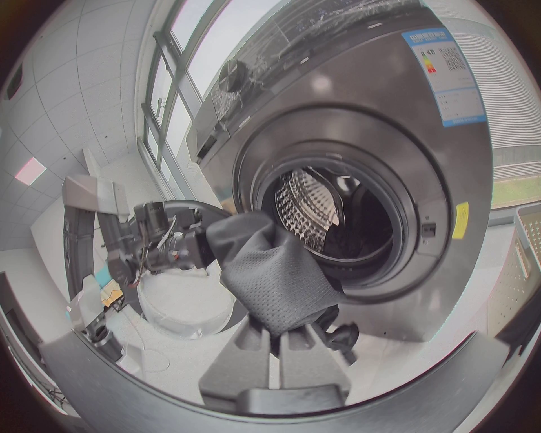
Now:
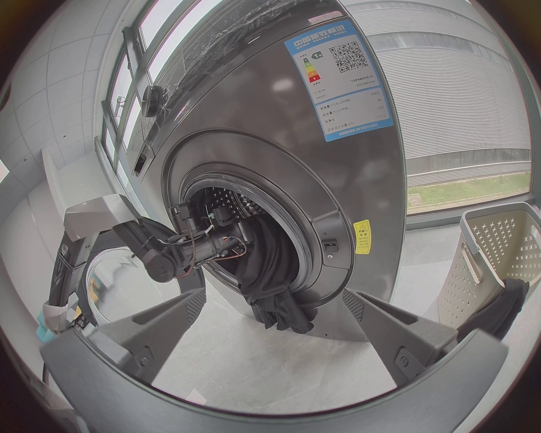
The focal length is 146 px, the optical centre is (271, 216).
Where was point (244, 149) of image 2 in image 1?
[359, 126]
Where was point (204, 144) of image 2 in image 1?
[306, 119]
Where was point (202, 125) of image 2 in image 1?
[309, 99]
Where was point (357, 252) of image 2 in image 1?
[453, 237]
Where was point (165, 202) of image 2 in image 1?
[234, 186]
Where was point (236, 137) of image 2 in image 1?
[352, 112]
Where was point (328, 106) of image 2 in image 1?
[444, 96]
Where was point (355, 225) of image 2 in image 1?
[457, 207]
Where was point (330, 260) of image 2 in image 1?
[424, 246]
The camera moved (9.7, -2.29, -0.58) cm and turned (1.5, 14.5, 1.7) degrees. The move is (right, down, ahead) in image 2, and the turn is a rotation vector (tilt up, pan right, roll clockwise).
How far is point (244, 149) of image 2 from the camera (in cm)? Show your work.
Same point in image 1: (359, 126)
Lens distortion: too large to triangulate
Depth ≈ 17.2 cm
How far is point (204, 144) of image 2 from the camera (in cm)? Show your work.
Same point in image 1: (306, 119)
Lens distortion: too large to triangulate
Depth ≈ 19.1 cm
